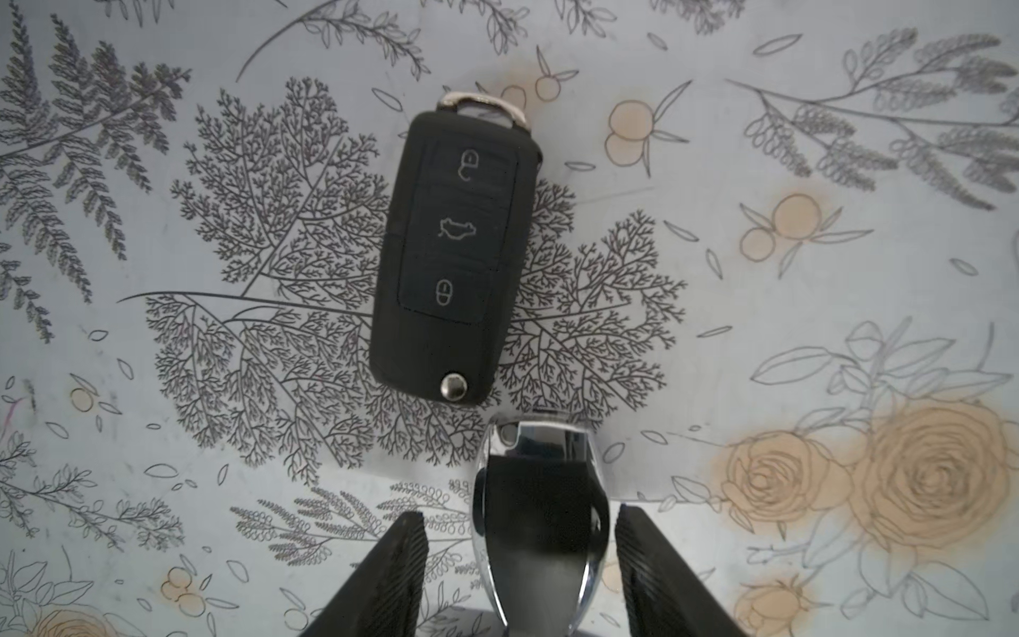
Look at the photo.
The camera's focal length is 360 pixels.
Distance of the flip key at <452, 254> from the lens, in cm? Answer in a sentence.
The depth of the flip key at <452, 254> is 8.1cm.
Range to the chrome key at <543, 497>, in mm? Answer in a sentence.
The depth of the chrome key at <543, 497> is 84mm.
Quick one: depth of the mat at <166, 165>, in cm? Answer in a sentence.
The distance from the camera to the mat at <166, 165> is 10.0cm.
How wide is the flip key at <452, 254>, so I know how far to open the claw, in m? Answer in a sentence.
The flip key at <452, 254> is approximately 0.032m in width.
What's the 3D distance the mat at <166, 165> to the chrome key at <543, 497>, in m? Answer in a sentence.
Taking depth into account, the mat at <166, 165> and the chrome key at <543, 497> are 0.132m apart.
